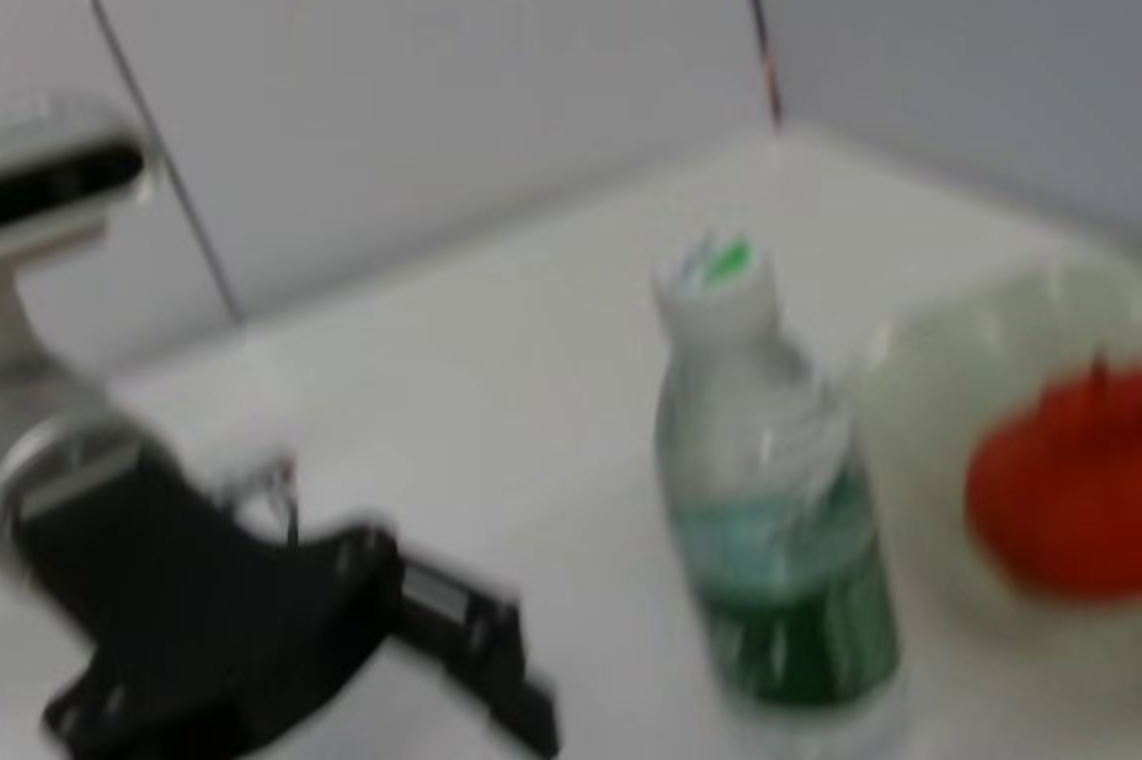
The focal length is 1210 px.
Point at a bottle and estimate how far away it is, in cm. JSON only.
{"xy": [771, 561], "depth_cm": 33.8}
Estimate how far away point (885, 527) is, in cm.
45.8
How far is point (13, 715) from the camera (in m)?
0.506
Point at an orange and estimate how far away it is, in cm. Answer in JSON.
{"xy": [1063, 491], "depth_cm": 39.2}
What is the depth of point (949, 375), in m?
0.484
